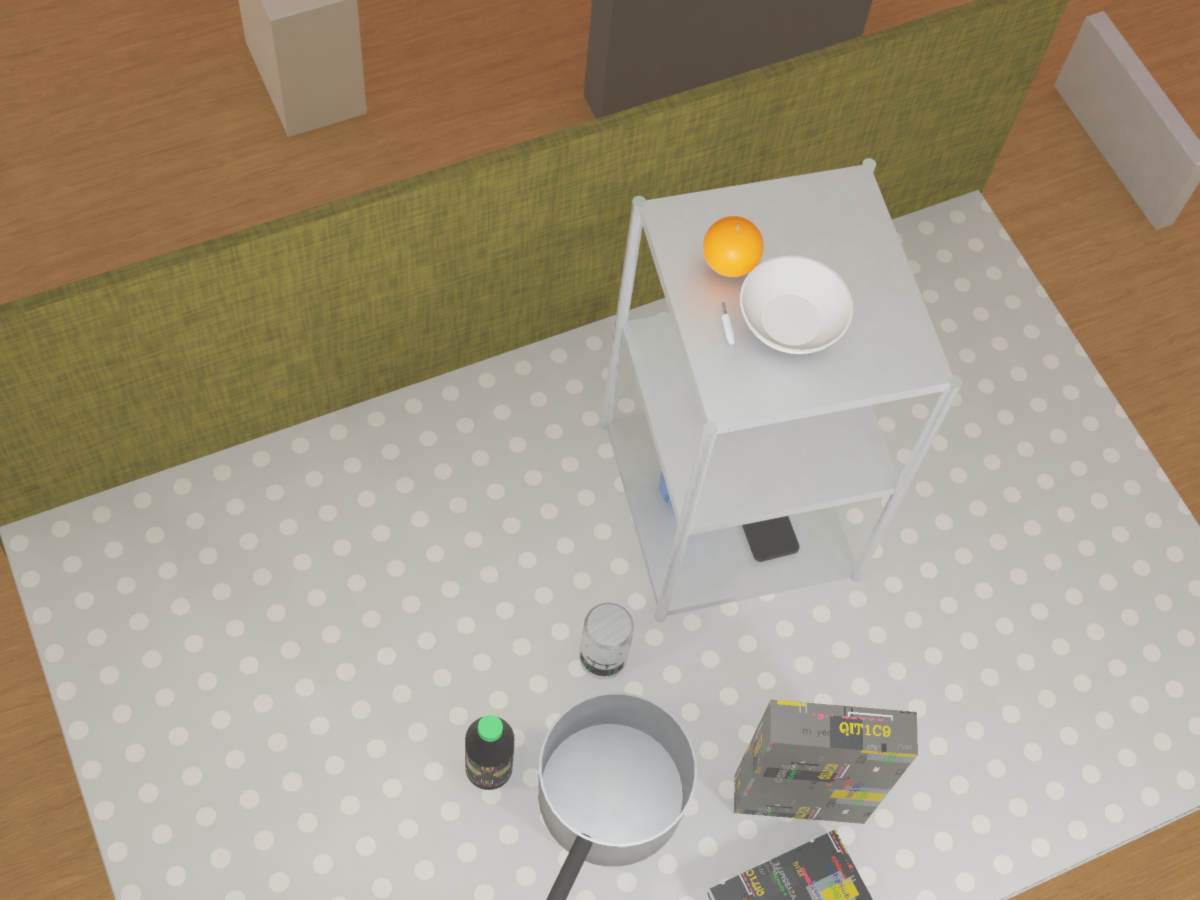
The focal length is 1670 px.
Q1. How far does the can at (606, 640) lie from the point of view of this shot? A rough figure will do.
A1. 218 centimetres

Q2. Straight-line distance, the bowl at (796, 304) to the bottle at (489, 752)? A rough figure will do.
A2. 68 centimetres

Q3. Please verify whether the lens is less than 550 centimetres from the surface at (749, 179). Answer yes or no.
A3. yes

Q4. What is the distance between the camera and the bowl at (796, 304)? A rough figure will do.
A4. 192 centimetres

